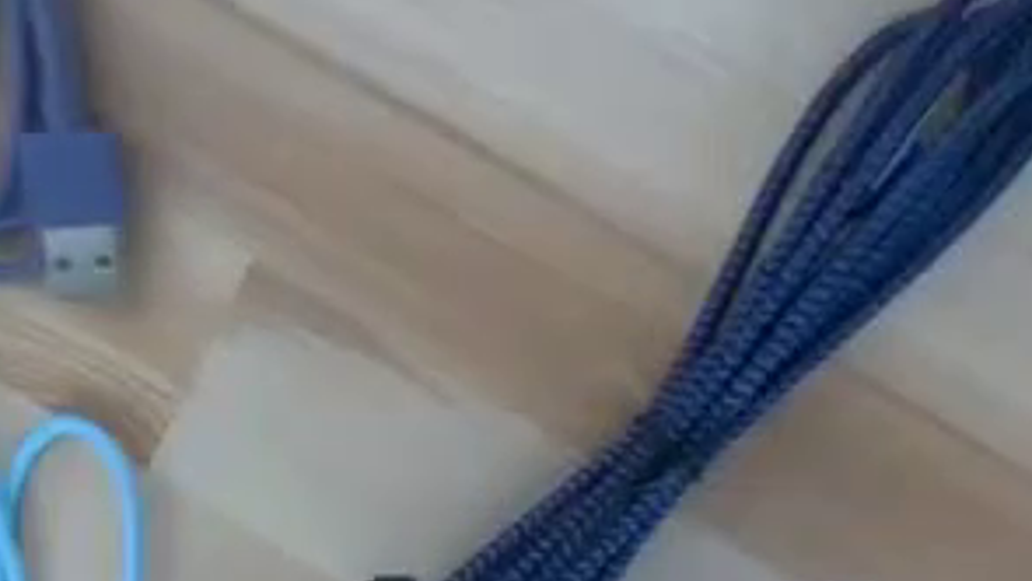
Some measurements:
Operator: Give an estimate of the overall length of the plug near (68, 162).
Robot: around 2.6 cm
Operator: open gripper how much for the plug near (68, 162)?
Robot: around 1.6 cm
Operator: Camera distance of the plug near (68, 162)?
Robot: around 18.2 cm
